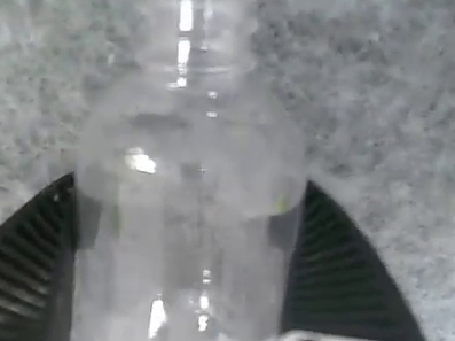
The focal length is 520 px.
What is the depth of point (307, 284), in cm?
9.2
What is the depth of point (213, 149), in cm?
10.6
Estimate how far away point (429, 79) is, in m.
0.112
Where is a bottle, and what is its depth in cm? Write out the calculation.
Position in the image: (191, 163)
Opposite edges: (76, 176), (305, 182)
Apparent span = sqrt((305 - 76)^2 + (182 - 176)^2) = 229 px
True span: about 5.0 cm
Distance = focal length * true span / apparent span = 520 * 5.0 / 229 = 11.4 cm
